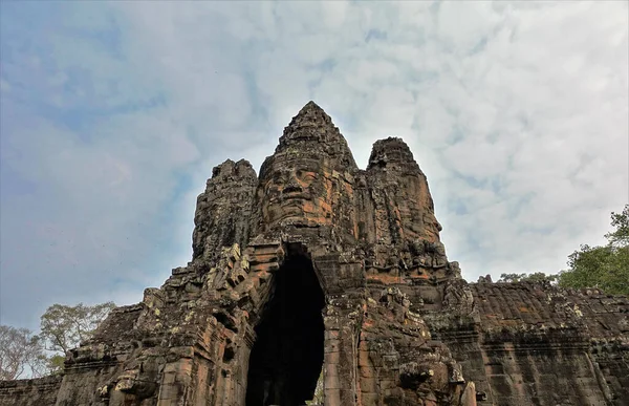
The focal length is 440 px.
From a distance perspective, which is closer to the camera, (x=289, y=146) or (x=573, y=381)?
(x=573, y=381)

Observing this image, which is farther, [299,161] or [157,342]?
[299,161]

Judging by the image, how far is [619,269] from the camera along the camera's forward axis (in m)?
21.8

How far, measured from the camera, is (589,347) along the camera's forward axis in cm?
1230

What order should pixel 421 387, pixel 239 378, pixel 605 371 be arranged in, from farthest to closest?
pixel 605 371 → pixel 239 378 → pixel 421 387

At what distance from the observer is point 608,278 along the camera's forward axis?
2220 centimetres

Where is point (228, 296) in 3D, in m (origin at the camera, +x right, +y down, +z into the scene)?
(-1.95, 2.10, 9.98)

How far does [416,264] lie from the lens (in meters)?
13.4

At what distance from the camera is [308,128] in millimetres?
16422

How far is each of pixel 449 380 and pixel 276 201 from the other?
722 centimetres

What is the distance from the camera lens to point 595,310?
14773 mm

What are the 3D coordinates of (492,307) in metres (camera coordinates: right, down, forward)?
(5.67, 3.35, 14.13)

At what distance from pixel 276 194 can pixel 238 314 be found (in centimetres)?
465

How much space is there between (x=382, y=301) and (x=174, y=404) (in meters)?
5.09

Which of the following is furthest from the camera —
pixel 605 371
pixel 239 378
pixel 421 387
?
pixel 605 371

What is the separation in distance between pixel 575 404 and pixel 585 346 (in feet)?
5.25

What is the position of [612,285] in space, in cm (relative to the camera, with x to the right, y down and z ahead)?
(1487, 413, 2206)

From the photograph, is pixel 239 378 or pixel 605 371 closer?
pixel 239 378

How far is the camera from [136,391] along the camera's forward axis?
8.74 m

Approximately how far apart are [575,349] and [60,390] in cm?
1557

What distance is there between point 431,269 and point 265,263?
529 centimetres

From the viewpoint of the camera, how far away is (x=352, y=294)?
9.66m

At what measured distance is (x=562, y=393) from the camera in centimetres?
1151
